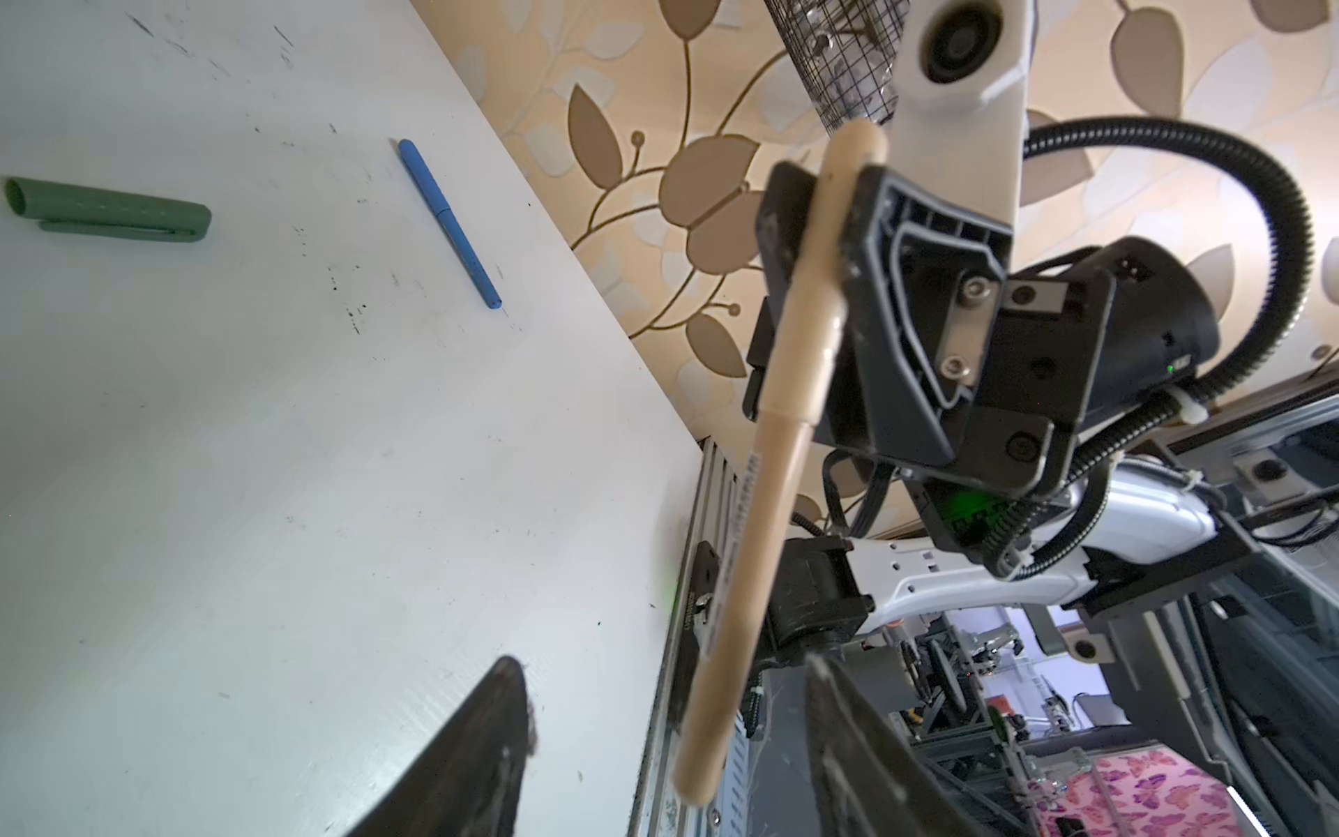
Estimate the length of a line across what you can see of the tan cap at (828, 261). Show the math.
True size: about 5.7 cm
Endpoints: (788, 415), (866, 120)
Apparent size = sqrt((866 - 788)^2 + (415 - 120)^2) = 305 px
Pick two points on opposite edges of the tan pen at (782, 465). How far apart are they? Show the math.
True size: about 1.1 cm
Endpoints: (750, 457), (802, 470)
Apparent size = sqrt((802 - 750)^2 + (470 - 457)^2) = 54 px
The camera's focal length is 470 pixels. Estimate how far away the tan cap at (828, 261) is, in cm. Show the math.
Distance from the camera = focal length * true size / apparent size = 470 * 5.7 / 305 = 8.8 cm
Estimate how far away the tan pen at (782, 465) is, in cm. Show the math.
Distance from the camera = focal length * true size / apparent size = 470 * 1.1 / 54 = 9.6 cm
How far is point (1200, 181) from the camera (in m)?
0.496
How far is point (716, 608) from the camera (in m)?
0.100
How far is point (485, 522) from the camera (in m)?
0.293
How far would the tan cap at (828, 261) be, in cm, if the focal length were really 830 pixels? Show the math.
Distance from the camera = focal length * true size / apparent size = 830 * 5.7 / 305 = 15.5 cm
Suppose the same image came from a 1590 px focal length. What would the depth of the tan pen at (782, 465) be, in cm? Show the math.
Distance from the camera = focal length * true size / apparent size = 1590 * 1.1 / 54 = 32.4 cm
